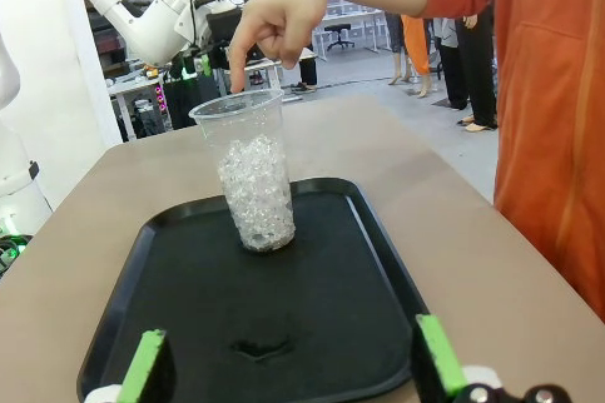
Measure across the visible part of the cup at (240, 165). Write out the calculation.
Real size ≈ 14.5 cm
Endpoints: (235, 96), (248, 248)
Apparent size = √((248 - 235)² + (248 - 96)²) = 153 px
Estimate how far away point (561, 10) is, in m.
0.297
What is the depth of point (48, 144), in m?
1.891
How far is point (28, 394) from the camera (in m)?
0.310
